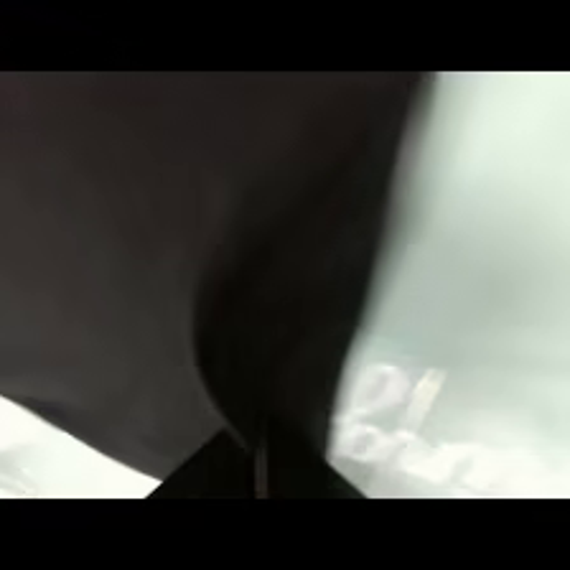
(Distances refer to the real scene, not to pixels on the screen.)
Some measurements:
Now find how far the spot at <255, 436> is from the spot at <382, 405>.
Just about 1.6 inches.

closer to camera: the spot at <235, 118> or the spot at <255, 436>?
Looks like the spot at <235, 118>.

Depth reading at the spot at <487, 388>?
Roughly 5.7 inches from the viewpoint.

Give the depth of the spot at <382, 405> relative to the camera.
It's roughly 6.7 inches from the lens.

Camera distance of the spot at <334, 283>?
I'd estimate 6.1 inches.

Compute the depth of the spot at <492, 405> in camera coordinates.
5.8 inches or so.

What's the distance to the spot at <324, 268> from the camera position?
Approximately 6.0 inches.

